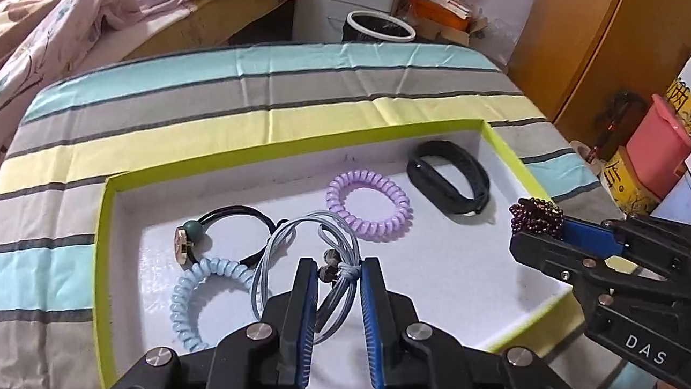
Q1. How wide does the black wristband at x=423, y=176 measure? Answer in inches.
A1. 2.6

